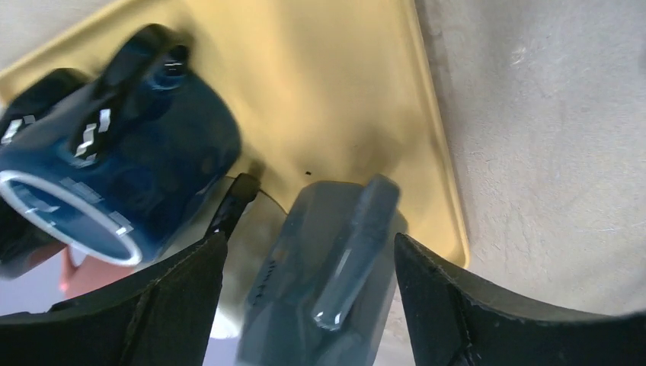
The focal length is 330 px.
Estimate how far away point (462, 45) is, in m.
0.13
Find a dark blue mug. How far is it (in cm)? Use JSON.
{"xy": [113, 165], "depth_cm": 13.7}
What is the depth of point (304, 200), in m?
0.18
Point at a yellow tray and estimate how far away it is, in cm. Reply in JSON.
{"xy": [312, 65], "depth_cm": 15.0}
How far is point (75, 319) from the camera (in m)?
0.06
